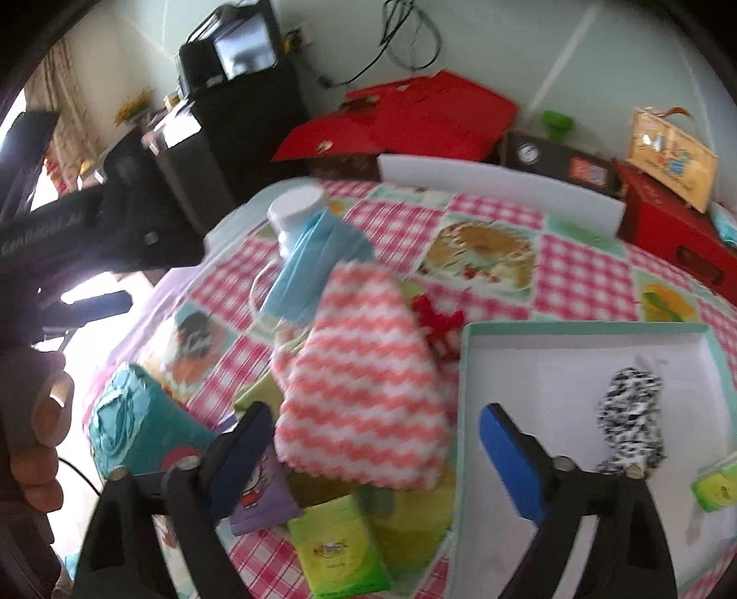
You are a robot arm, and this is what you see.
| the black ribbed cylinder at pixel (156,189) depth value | Black ribbed cylinder not found. |
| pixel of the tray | (576,330) |
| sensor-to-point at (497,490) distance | 14.3 centimetres. |
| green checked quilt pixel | Green checked quilt not found. |
